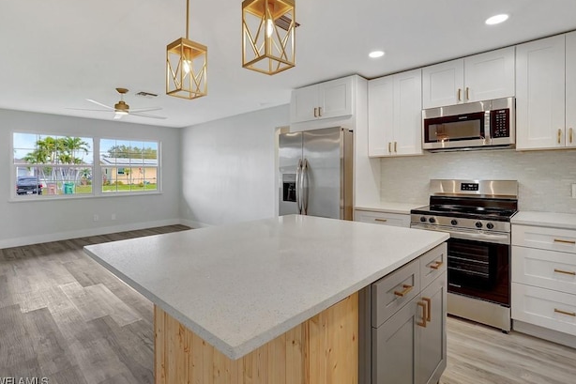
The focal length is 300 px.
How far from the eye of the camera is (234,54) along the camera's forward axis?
3006 mm

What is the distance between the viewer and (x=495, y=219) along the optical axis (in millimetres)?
2517

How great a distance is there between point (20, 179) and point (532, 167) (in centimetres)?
755

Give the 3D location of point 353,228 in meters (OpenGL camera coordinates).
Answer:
(0.42, -0.24, -1.97)

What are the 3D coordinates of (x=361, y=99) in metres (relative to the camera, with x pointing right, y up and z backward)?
(0.85, 1.08, -3.56)

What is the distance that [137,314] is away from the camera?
2.83 meters

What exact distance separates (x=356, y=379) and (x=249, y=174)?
4823 mm

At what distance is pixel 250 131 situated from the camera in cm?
573

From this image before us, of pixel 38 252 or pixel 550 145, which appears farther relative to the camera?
pixel 38 252

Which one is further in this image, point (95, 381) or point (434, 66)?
point (434, 66)

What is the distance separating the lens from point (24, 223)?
17.9ft

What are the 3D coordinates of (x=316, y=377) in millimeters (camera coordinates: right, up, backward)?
(92, -603, -988)

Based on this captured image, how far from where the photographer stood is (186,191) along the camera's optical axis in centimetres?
746

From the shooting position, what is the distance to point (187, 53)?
1.68 m

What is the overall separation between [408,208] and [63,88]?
459 centimetres

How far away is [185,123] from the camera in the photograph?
22.6 ft

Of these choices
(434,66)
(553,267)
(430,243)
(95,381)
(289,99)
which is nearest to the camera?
(430,243)

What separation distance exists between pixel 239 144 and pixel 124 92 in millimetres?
2267

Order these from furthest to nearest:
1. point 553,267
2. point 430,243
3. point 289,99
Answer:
point 289,99 → point 553,267 → point 430,243

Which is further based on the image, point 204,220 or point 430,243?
point 204,220

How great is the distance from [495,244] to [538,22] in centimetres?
174

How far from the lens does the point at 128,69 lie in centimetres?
336

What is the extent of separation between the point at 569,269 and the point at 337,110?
2512mm
